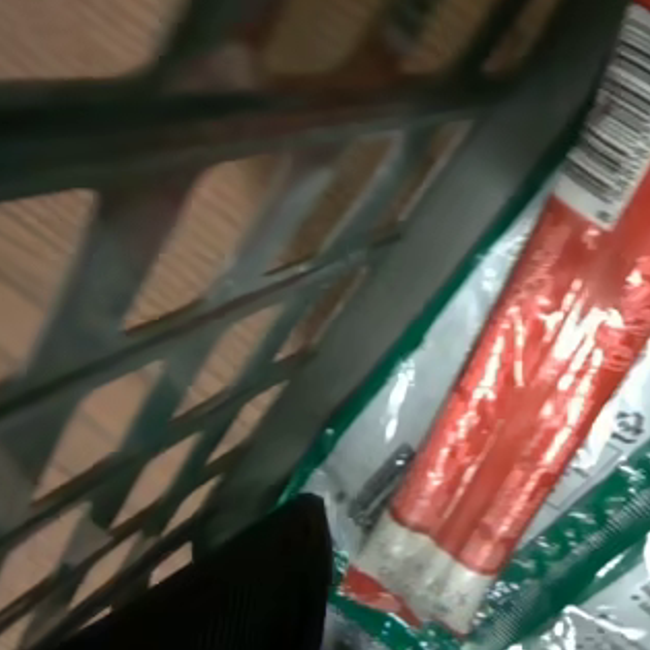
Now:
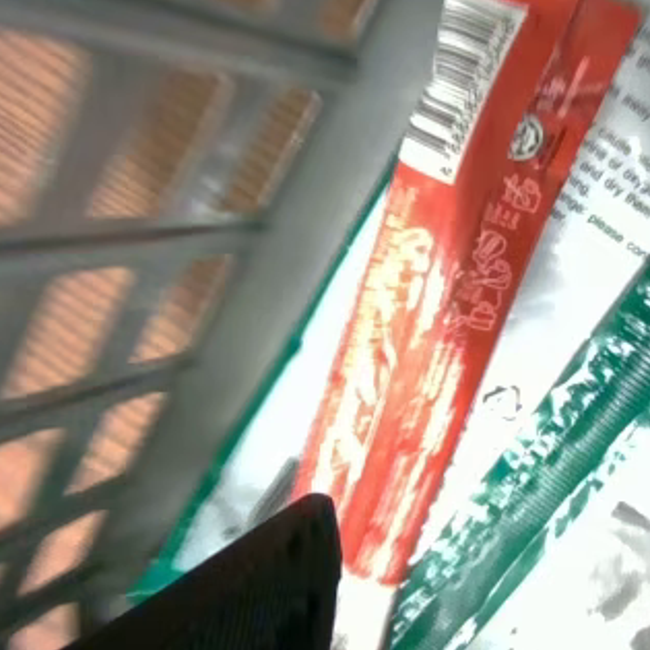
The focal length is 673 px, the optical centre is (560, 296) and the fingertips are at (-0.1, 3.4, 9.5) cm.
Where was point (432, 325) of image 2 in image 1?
[565, 359]
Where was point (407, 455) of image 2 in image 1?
[523, 469]
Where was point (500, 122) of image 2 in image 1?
out of view
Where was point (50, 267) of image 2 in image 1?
[226, 322]
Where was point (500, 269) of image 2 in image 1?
[644, 317]
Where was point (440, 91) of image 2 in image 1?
[609, 130]
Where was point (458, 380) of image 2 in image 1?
[582, 409]
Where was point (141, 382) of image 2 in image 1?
[270, 379]
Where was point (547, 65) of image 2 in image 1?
out of view
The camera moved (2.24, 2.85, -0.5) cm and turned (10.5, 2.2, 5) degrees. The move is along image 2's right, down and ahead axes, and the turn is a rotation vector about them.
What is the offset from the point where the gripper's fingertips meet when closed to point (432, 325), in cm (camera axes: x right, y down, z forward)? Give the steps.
Same point in image 1: (565, 359)
Lens distortion: small
Without the rotation = (565, 359) rotated by (-10.5, -2.2, -5) degrees = (550, 487)
Parallax in y = 487 - 325 = 162 px
Pixels from centre = 487 - 296 = 191 px
Depth = (focal length * move down - pixels from centre * move ahead) / parallax = (673 * 2.85 - 191 * (-0.5)) / 162 = (1918.05 - (-95.5)) / 162 = 2013.55 / 162 = 12.4 cm
Right of the camera = (x - centre x) * depth / focal length = (432 - 560) * 12.4 / 673 = -2.4 cm
Down from the camera = (y - centre y) * depth / focal length = (325 - 296) * 12.4 / 673 = 0.5 cm
Offset = (right, down, depth) - fingertips = (-2.4, 0.5, 12.4) - (-0.1, 3.4, 9.5) = (-2.3, -2.9, 2.9) cm
If I closed now, would that point be between the fingertips? no
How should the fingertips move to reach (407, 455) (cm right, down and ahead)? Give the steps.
Same point in image 1: (523, 469)
Lens distortion: small
Without the rotation = (523, 469) rotated by (-10.5, -2.2, -5) degrees = (516, 613)
Parallax in y = 613 - 455 = 158 px
Pixels from centre = 613 - 296 = 317 px
Depth = (focal length * move down - pixels from centre * move ahead) / parallax = (673 * 2.85 - 317 * (-0.5)) / 158 = (1918.05 - (-158.5)) / 158 = 2076.55 / 158 = 13.1 cm
Right of the camera = (x - centre x) * depth / focal length = (407 - 560) * 13.1 / 673 = -3.0 cm
Down from the camera = (y - centre y) * depth / focal length = (455 - 296) * 13.1 / 673 = 3.1 cm
Offset = (right, down, depth) - fingertips = (-3.0, 3.1, 13.1) - (-0.1, 3.4, 9.5) = (-2.9, -0.3, 3.6) cm
If I closed now, would that point be between the fingertips? no
